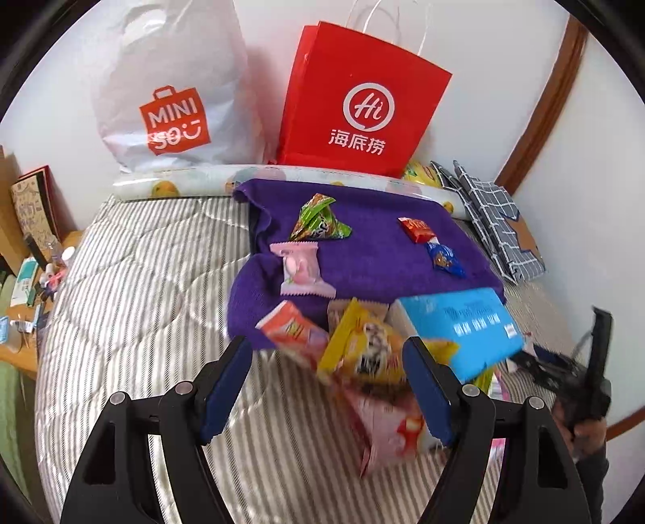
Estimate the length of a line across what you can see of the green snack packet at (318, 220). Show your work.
Physical size: about 5.2 cm
Endpoints: (317, 193), (320, 239)
Size in the image = sqrt((320 - 317)^2 + (239 - 193)^2) = 46 px
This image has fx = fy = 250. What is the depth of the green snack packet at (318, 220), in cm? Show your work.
Depth = focal length * physical size / size in the image = 250 * 5.2 / 46 = 28.3 cm
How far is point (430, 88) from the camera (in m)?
0.287
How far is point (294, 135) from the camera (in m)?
0.334
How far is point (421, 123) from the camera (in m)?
0.342
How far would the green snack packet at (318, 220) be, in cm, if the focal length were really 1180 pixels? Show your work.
Depth = focal length * physical size / size in the image = 1180 * 5.2 / 46 = 133.4 cm
